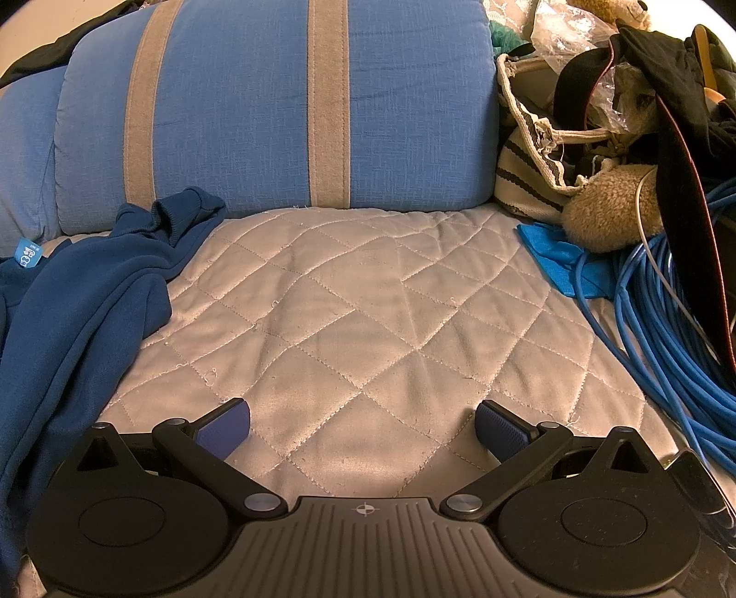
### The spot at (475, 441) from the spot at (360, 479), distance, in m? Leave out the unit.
0.050

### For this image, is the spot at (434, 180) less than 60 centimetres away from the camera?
yes

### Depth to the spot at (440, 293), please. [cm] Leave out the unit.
22.1

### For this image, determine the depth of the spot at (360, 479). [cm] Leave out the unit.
11.8

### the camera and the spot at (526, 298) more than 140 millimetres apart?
yes

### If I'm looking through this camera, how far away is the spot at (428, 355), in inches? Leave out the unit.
6.8

